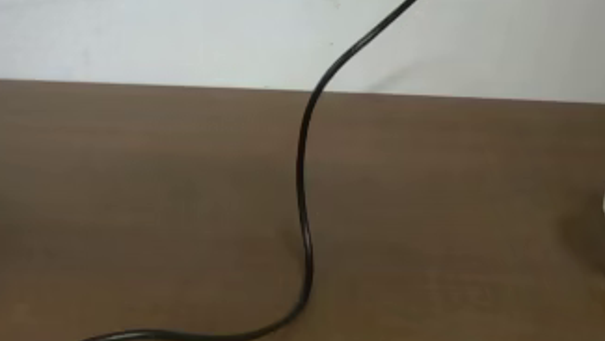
Input: Is pixel (x=311, y=172) or pixel (x=388, y=259) the nearer one?
Output: pixel (x=388, y=259)
Input: depth check: pixel (x=453, y=284) vs pixel (x=51, y=56), which is farther
Output: pixel (x=51, y=56)
Input: Quick one: pixel (x=175, y=239) nearer the lens than pixel (x=142, y=172)? (Y/N)
Output: Y
Input: Estimate the real-world distance between pixel (x=142, y=172) and pixel (x=175, y=239).
Output: about 10.3 centimeters
Input: From the camera, how far is pixel (x=138, y=64)?
Output: about 65.0 centimeters
Input: Pixel (x=453, y=284) from pixel (x=138, y=64), distance?
Output: about 42.8 centimeters
Input: What is the direct line distance between pixel (x=388, y=259) and pixel (x=311, y=172)?
Output: about 12.4 centimeters
